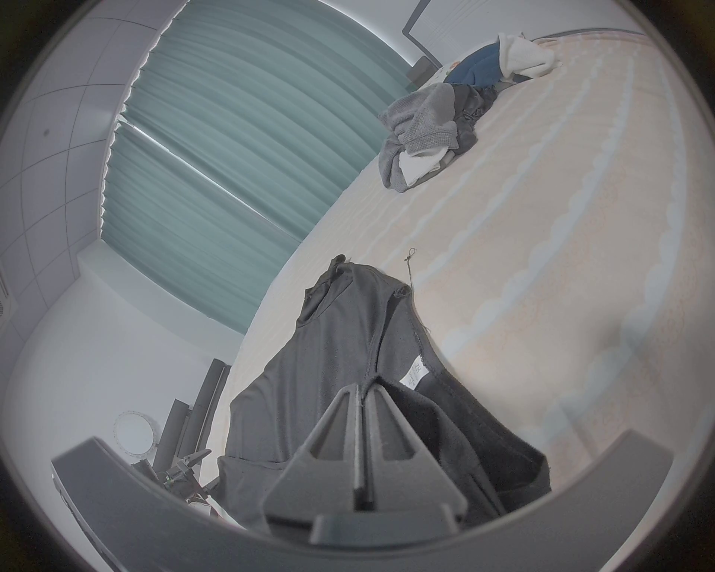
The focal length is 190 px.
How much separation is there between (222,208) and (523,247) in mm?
2005

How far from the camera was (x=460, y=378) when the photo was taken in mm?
108

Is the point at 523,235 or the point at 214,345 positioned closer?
the point at 523,235

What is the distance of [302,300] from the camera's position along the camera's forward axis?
18.82 inches

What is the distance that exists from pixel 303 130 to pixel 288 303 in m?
1.370

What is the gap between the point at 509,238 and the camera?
0.129 meters

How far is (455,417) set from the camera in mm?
93

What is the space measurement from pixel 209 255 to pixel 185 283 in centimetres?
59.4

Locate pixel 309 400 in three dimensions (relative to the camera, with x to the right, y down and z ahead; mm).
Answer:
(-58, 143, 216)

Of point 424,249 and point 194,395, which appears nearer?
point 424,249

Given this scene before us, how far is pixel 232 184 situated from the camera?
1.346m

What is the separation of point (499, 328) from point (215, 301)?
2636 millimetres

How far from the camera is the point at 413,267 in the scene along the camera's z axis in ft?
0.685

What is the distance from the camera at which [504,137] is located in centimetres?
18.6

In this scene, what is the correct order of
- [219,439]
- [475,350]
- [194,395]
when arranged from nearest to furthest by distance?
[475,350] < [219,439] < [194,395]

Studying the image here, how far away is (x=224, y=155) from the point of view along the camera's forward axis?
1193 mm

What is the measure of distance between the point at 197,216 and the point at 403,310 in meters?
2.124

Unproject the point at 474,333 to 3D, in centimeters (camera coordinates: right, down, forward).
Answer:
(8.1, 3.3, 11.8)

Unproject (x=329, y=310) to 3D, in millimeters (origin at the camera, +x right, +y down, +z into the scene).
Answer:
(-44, 40, 310)

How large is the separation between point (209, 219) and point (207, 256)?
0.418 meters

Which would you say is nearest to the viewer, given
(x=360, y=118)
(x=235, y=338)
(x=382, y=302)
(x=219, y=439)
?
(x=382, y=302)

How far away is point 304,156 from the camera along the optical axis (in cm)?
130.0
